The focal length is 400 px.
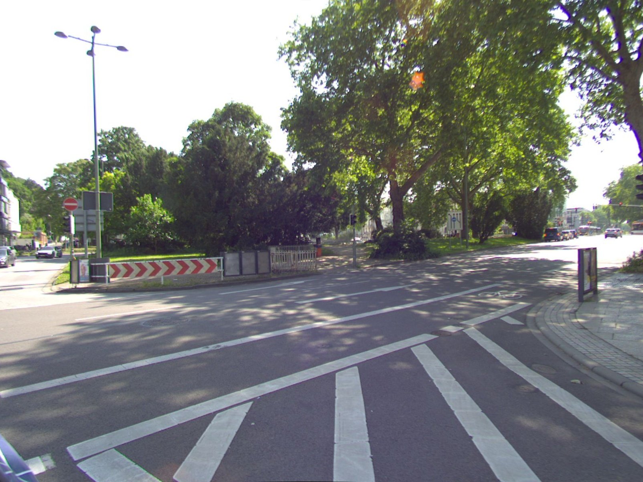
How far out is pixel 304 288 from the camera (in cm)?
1214

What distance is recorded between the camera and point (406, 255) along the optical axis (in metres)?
25.0

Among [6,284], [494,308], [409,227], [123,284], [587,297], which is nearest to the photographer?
[494,308]

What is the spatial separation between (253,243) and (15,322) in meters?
19.5

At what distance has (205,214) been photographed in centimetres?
2503

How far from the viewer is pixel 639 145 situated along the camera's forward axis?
609 inches

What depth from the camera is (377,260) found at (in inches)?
977

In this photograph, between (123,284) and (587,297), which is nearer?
(587,297)

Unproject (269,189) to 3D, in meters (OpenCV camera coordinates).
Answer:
(-3.83, -3.62, 29.02)

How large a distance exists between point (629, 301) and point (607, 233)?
6695 centimetres

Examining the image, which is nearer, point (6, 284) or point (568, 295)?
point (568, 295)

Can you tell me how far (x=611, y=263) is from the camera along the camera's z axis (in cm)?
1788

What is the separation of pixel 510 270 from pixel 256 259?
10042mm

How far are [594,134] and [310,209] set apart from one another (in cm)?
1720

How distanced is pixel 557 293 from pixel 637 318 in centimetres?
351

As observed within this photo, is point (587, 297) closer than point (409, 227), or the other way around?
point (587, 297)

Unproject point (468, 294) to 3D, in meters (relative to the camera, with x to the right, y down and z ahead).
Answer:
(3.70, 1.31, 10.26)

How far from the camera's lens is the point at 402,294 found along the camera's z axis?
34.3ft

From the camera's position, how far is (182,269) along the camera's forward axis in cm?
1454

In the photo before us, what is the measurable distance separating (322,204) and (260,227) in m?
5.78

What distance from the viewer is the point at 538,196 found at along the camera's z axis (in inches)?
2368

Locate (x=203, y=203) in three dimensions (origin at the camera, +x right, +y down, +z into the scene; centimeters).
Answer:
(-767, -236, 2581)

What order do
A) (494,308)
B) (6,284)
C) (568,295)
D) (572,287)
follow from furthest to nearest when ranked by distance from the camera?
(6,284) > (572,287) > (568,295) > (494,308)
